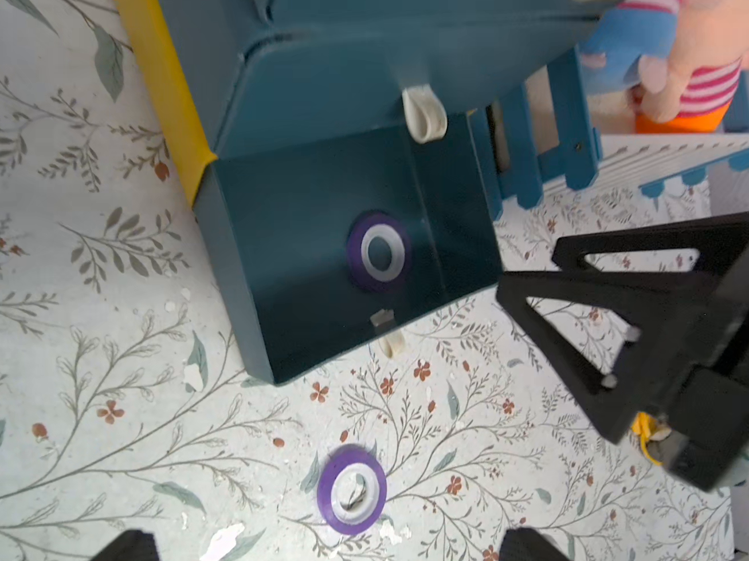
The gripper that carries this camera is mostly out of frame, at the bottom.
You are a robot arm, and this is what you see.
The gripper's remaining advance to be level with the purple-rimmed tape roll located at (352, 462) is 14.3 centimetres.
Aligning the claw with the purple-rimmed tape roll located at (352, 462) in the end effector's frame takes 0.9 centimetres right and 11.3 centimetres down.
